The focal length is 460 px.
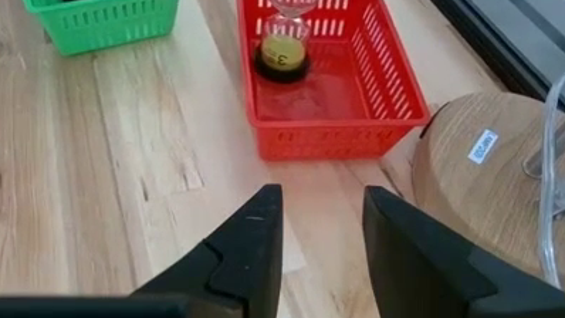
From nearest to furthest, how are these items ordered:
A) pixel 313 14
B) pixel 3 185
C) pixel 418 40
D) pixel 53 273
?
pixel 53 273
pixel 3 185
pixel 313 14
pixel 418 40

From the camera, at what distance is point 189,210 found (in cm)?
29.2

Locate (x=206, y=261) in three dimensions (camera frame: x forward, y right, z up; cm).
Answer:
(6.9, -1.1, -1.5)

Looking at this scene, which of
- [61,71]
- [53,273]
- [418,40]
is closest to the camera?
[53,273]

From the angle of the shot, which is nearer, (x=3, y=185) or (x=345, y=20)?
(x=3, y=185)

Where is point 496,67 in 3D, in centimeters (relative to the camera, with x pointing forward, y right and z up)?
(39.7, 18.6, 8.0)

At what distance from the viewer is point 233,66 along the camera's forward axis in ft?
1.213

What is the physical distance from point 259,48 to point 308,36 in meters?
0.041

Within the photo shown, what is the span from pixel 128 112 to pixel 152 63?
53 mm

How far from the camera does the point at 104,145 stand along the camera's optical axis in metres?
0.312

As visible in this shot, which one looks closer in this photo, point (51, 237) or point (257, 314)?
point (257, 314)

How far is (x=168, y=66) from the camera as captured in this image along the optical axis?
0.361 m

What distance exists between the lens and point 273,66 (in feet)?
1.169

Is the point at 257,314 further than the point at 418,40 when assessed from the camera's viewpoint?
No

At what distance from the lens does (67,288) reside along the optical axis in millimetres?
257

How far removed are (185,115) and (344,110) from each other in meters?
0.120

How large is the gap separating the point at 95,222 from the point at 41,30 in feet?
0.612

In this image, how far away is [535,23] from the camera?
174.2 centimetres

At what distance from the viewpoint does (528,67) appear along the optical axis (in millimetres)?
384

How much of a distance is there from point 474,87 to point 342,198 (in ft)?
0.553

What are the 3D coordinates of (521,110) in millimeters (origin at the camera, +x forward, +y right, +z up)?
(333, 174, 36)

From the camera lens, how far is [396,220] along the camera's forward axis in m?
0.086

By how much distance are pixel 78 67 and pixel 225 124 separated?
0.124 meters
